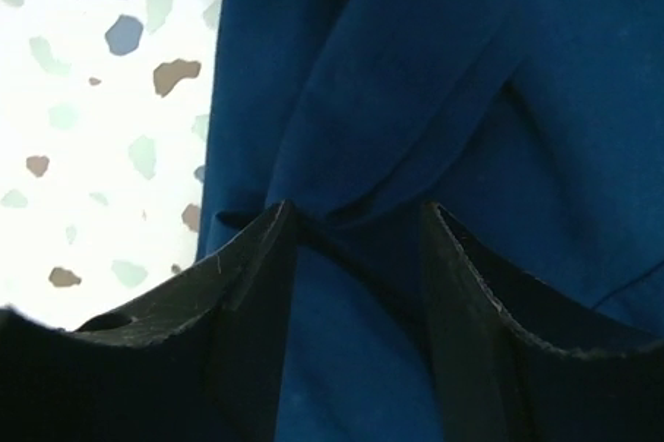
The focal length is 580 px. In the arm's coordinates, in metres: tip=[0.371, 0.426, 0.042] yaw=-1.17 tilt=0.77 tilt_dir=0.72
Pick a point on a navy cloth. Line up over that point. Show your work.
Navy cloth: pixel (543, 28)
Where the gripper would land: (365, 209)
Gap right in the image ≈ 0.044 m
Gap up in the image ≈ 0.048 m
Image right, in the arm's axes = (cos(yaw), sin(yaw)) = (cos(-1.17), sin(-1.17)) = (0.390, -0.921)
Image up, in the arm's axes = (-sin(yaw), cos(yaw)) = (0.921, 0.390)
Move = gap right × image right + gap up × image up = 0.044 × (0.390, -0.921) + 0.048 × (0.921, 0.390) = (0.061, -0.022) m
Target = tip + move = (0.371, 0.426) + (0.061, -0.022) = (0.432, 0.404) m
Length of the move = √(0.061² + (-0.022)²) = 0.065 m
Already lined up (within 0.02 m)? 0.065 ≥ 0.02, so no
